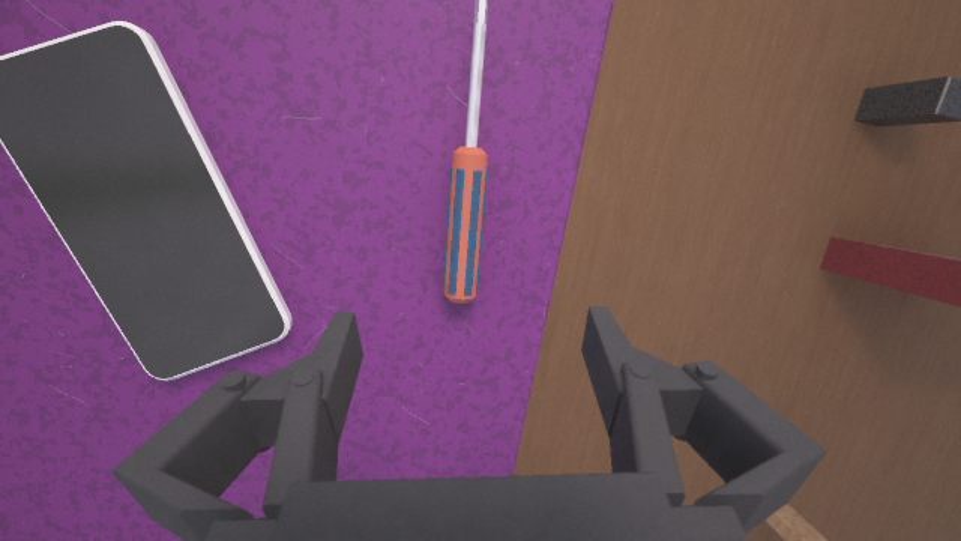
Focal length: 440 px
**Question:** What's the approach distance from the fingertips to the phone? I need it in centimetres.
**Answer:** 8.5 cm.

**Question:** Give the along-axis distance from the fingertip plane to the screwdriver. I need it in centimetres.
**Answer:** 9.5 cm.

**Question:** from the fingertips, is the point at x=129, y=436 under 40 cm away
Reply YES or NO.
**Answer:** YES.

**Question:** How far does the point at x=497, y=469 lie from the point of view of this shot? I need it in centimetres.
**Answer:** 26.2 cm.

